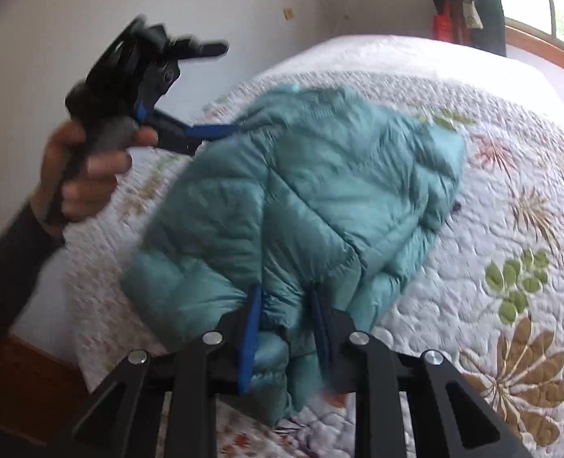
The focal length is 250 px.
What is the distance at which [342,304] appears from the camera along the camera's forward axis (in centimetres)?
12.2

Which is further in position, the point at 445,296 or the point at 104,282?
the point at 104,282

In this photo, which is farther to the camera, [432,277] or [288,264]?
[432,277]

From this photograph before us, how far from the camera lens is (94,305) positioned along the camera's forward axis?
0.281 meters

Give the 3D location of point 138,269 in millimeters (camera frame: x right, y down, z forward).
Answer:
(-100, 28, 151)

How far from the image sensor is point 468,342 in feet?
0.441

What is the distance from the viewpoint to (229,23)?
975 mm

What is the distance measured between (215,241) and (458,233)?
8.43 inches

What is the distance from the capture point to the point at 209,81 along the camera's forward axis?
3.521ft

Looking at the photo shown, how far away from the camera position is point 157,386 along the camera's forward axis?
2.39 inches

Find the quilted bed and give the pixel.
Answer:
[508,218]

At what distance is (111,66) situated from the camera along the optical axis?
128 mm

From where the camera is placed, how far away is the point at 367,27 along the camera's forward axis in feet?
4.298

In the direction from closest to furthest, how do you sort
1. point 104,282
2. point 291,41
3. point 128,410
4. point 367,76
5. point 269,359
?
point 128,410, point 269,359, point 104,282, point 367,76, point 291,41

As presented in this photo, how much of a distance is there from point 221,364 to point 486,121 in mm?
480

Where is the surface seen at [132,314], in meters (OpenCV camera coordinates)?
(-0.180, 0.102, 0.247)

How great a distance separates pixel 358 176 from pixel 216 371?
131mm

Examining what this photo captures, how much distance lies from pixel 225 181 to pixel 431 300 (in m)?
0.179
